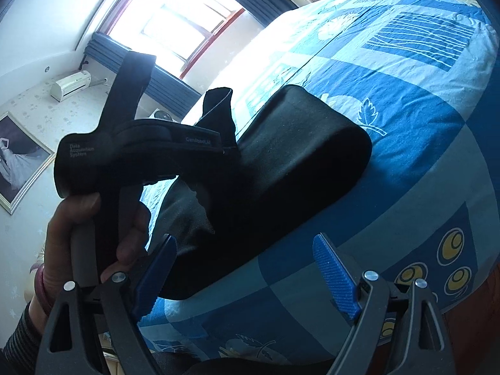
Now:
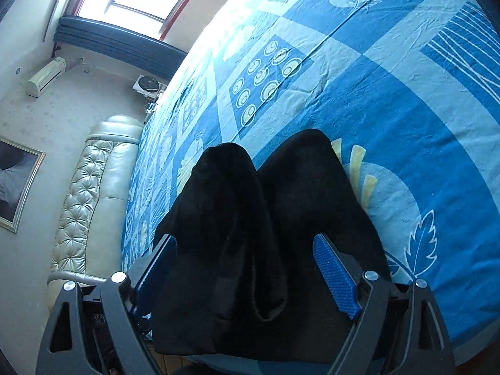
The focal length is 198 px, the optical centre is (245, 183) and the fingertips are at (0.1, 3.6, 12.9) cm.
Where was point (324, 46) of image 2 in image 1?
[310, 60]
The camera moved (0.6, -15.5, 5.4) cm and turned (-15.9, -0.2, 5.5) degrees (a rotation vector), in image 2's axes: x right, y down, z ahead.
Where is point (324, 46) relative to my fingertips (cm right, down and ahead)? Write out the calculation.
Same point in image 1: (310, 60)
Lens distortion: too large to triangulate
Depth by eye ≈ 17.3 cm
Right of the camera ≈ 9.0 cm
Down from the camera ≈ -15.9 cm
Offset = (right, down, depth) - fingertips = (9.0, -15.9, 17.3) - (0.1, 3.6, 12.9) = (8.9, -19.5, 4.4) cm
If I closed now, would that point be between the fingertips? no
